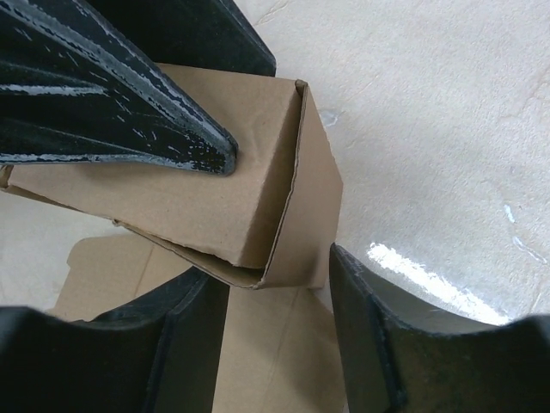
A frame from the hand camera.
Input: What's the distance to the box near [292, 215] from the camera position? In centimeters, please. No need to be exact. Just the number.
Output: 11
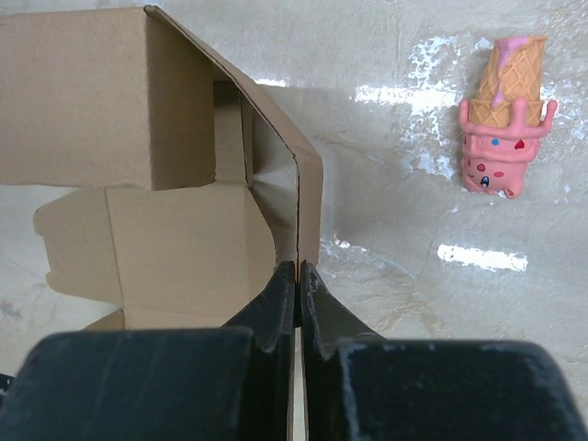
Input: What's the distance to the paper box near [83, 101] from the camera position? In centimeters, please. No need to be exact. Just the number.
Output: 12
